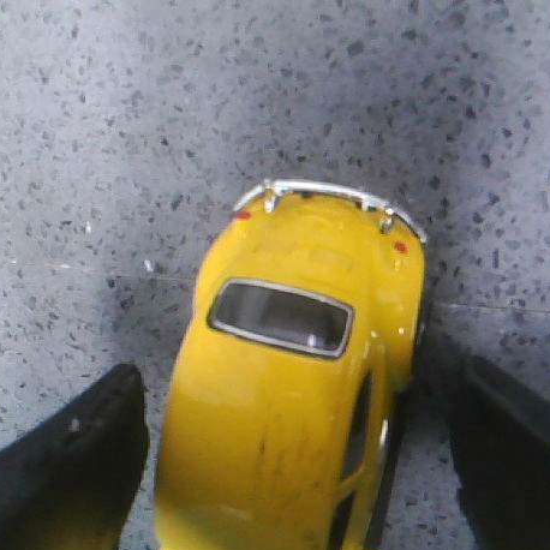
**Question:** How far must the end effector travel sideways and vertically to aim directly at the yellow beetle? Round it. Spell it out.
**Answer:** Zero inches left and one inch up.

